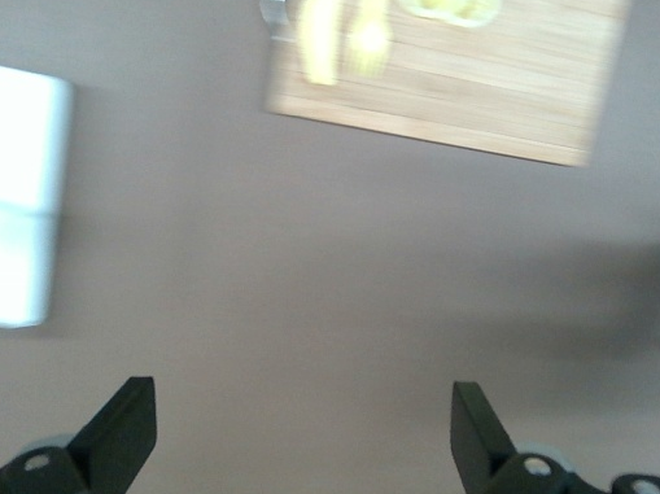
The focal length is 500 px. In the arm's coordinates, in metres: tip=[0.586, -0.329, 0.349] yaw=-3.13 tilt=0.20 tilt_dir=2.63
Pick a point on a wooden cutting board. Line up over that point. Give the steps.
Wooden cutting board: at (515, 84)
Where the gripper would land: (264, 218)
Offset right in the picture ≈ 0.260 m
Offset up in the picture ≈ 0.127 m
Picture right, in the arm's axes = (cos(yaw), sin(yaw)) = (cos(-3.13), sin(-3.13)) = (-1.000, -0.012)
Picture up, in the arm's axes = (-sin(yaw), cos(yaw)) = (0.012, -1.000)
Move = offset right × picture right + offset up × picture up = 0.260 × (-1.000, -0.012) + 0.127 × (0.012, -1.000) = (-0.258, -0.130) m
Target = tip + move = (0.586, -0.329) + (-0.258, -0.130) = (0.328, -0.459) m
Length of the move = √((-0.258)² + (-0.130)²) = 0.289 m
Lined up before moving (within 0.02 m)? 0.289 ≥ 0.02, so no
